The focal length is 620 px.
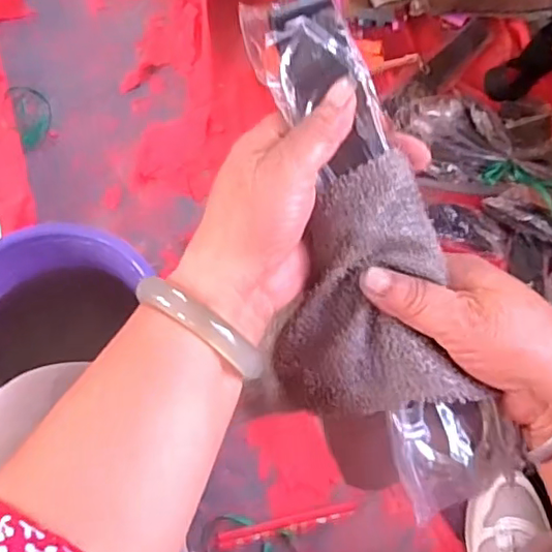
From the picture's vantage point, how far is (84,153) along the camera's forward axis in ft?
3.197

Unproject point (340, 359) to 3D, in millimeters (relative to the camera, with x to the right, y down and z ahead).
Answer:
(32, 43, 323)

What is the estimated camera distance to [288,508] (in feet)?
2.612

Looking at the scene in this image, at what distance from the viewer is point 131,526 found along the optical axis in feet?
0.876

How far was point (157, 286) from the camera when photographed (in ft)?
1.006

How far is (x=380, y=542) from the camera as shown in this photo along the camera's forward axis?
2.541 ft

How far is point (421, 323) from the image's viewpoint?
308 mm

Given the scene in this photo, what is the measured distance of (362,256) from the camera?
311mm

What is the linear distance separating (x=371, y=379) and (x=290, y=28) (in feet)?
0.590

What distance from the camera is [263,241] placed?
29.2 centimetres

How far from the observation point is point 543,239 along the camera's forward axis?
89.9 centimetres

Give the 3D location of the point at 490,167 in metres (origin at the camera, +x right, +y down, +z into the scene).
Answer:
(0.307, -0.157, 0.919)

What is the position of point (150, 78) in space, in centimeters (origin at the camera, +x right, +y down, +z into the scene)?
(-21.7, -33.8, 104.4)

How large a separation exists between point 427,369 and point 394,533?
0.546 metres
